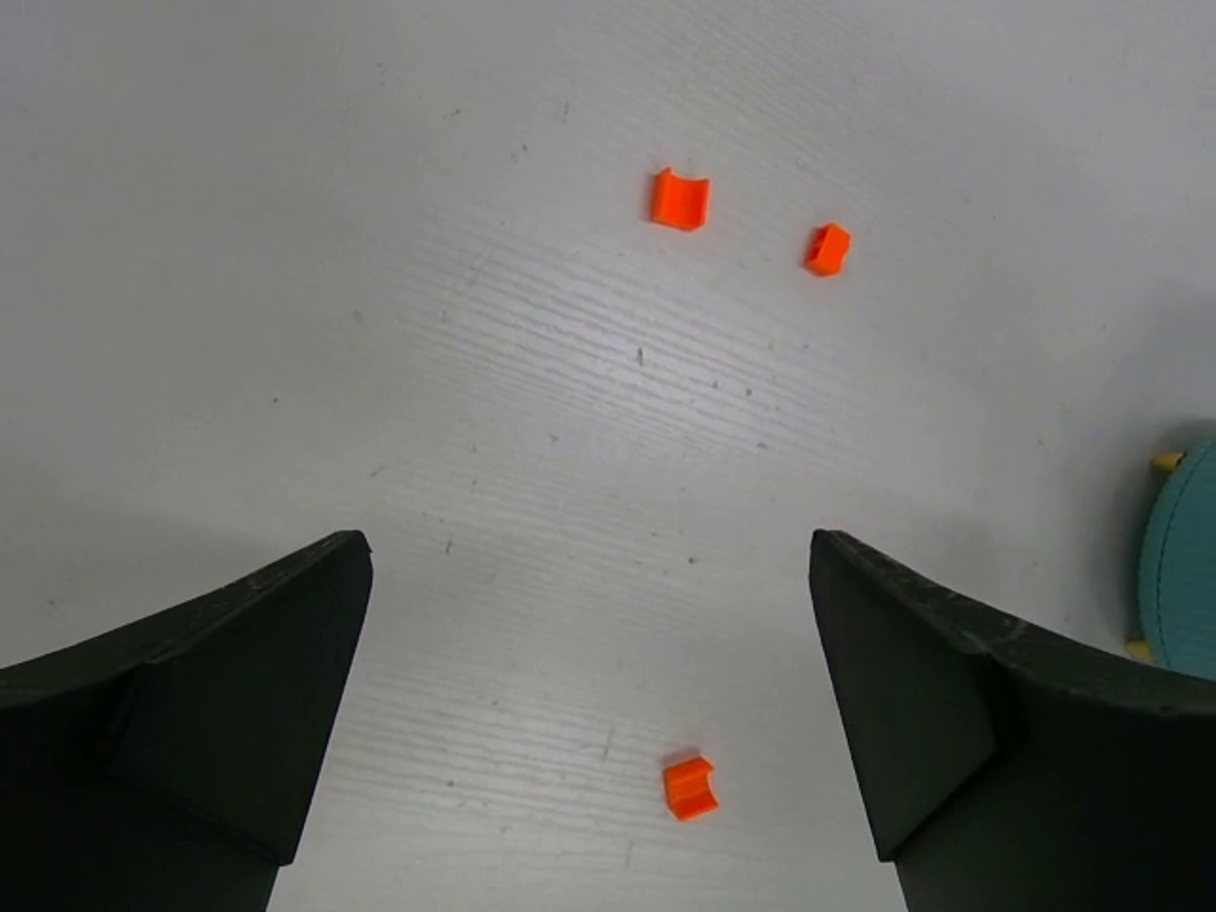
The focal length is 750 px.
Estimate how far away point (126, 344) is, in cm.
19.5
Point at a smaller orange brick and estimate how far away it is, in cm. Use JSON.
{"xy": [829, 246], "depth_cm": 26.6}
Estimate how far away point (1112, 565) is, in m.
0.34
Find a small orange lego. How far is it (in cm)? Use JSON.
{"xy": [681, 198], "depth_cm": 24.5}
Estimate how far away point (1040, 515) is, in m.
0.32
